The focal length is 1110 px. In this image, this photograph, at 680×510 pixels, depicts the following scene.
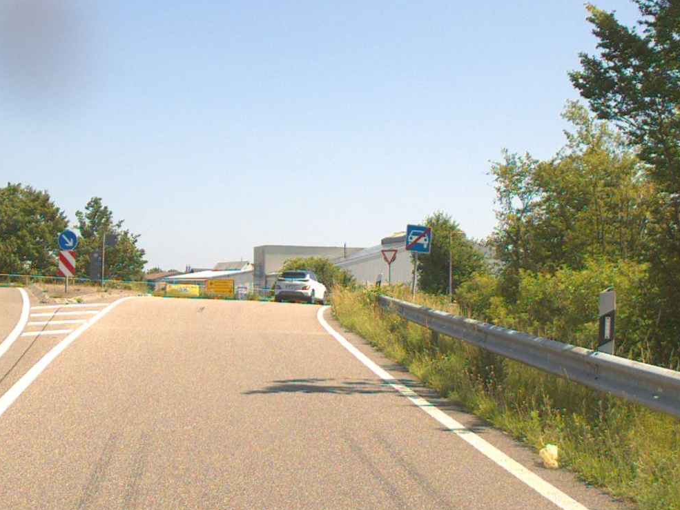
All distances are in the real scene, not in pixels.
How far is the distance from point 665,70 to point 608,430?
468 inches

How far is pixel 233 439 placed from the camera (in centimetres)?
908

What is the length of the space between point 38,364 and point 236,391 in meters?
3.44

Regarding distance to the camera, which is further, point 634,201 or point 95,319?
point 634,201

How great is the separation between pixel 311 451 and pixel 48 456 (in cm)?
200

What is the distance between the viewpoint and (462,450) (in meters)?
8.82

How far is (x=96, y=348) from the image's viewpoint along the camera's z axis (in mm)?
16835

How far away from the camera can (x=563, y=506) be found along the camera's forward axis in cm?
701

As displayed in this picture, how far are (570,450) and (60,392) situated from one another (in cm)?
568

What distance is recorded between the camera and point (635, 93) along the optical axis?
20.8 metres

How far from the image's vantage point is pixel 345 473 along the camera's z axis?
7921 mm

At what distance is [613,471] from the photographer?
766 centimetres

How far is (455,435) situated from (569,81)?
11.3 meters

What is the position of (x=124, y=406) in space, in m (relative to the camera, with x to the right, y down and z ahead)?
(-2.11, 1.43, 10.82)

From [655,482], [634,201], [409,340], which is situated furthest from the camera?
[634,201]

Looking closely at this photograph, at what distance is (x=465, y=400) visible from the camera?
11701 millimetres

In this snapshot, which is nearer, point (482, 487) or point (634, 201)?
point (482, 487)

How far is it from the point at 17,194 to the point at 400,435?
226 feet

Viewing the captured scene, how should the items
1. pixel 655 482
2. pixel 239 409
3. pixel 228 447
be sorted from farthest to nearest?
pixel 239 409 → pixel 228 447 → pixel 655 482

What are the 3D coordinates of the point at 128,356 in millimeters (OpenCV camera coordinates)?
(-3034, 1388, 15826)

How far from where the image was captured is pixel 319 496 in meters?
7.09

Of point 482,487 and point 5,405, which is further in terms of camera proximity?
point 5,405

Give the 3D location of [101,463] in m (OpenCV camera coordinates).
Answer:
(-1.70, 1.42, 7.85)
